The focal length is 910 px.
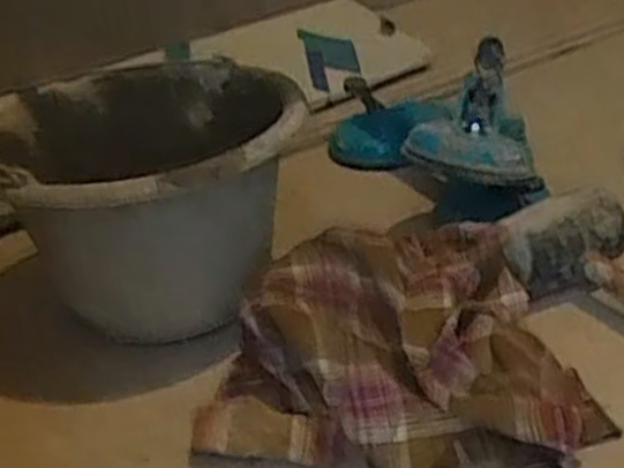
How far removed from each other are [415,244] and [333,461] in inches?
7.97

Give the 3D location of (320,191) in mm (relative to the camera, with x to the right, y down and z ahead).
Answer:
(8, -41, 901)

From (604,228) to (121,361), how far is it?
15.33 inches

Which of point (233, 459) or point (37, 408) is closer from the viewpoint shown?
point (233, 459)

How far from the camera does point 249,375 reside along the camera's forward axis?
63.2 centimetres

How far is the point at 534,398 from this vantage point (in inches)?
21.19

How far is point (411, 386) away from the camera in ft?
1.83

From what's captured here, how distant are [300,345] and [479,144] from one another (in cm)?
25.8

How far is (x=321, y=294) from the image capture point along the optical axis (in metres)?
0.61

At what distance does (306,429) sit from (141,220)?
17.6 cm

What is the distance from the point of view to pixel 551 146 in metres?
1.09

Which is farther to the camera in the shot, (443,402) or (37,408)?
(37,408)

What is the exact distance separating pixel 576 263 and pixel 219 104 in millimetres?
324

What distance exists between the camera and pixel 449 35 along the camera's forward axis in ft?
4.25

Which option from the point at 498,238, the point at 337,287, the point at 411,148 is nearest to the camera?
the point at 337,287

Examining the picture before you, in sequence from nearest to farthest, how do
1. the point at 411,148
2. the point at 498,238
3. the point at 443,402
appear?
the point at 443,402
the point at 498,238
the point at 411,148

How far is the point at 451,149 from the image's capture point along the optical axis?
0.73m

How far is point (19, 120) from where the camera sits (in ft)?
2.46

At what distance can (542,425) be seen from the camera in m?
0.52

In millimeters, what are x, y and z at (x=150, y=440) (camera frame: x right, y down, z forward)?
(-111, 143, 618)

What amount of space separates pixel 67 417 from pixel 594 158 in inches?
28.25

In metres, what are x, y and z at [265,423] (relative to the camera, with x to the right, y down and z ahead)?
(-0.030, 0.121, 0.575)

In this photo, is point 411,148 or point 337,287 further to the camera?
point 411,148
